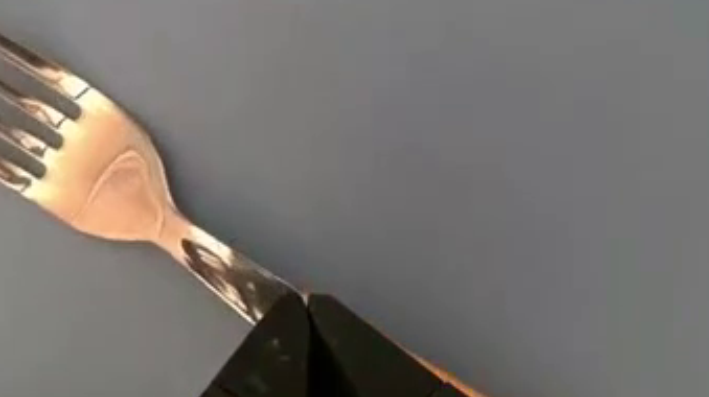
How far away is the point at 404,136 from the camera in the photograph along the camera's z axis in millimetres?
114

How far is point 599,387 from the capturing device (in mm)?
118

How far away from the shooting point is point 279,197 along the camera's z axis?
0.12 meters

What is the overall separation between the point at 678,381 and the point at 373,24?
0.08 meters

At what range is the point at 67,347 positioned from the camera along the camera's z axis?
0.12 meters

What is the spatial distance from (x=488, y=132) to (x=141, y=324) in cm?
6.9

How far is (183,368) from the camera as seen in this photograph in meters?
0.12

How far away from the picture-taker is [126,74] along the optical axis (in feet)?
0.37

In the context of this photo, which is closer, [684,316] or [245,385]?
[245,385]

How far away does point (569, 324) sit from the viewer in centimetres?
11.7

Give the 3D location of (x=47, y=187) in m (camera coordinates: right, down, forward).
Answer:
(-0.054, -0.002, 0.113)

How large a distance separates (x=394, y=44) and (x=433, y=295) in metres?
0.04

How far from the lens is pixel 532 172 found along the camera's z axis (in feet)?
0.38

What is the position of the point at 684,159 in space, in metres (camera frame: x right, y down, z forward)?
(0.051, -0.006, 0.115)

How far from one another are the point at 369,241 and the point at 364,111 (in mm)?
22

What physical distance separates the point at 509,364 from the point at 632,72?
50 millimetres

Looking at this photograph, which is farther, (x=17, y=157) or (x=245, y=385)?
(x=17, y=157)

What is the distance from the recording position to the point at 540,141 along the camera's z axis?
0.12 metres

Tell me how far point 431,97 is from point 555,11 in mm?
22

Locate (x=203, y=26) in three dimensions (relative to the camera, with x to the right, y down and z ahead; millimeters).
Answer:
(-25, -29, 112)
